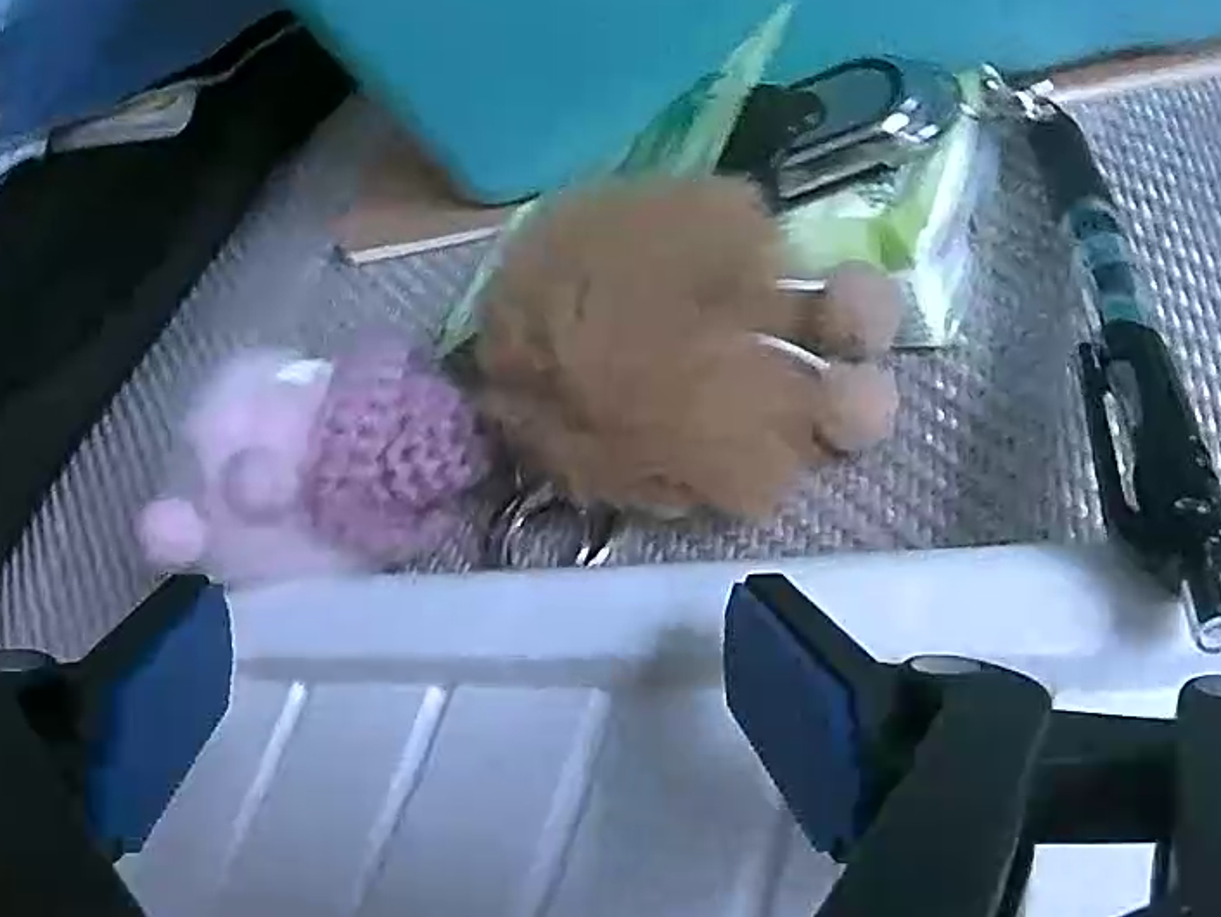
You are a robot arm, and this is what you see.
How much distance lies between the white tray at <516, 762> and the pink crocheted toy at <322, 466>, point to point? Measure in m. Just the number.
0.064

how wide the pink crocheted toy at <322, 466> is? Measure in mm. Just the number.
53

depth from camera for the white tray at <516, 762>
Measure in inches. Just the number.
7.4

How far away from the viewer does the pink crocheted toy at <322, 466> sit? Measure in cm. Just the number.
22.3

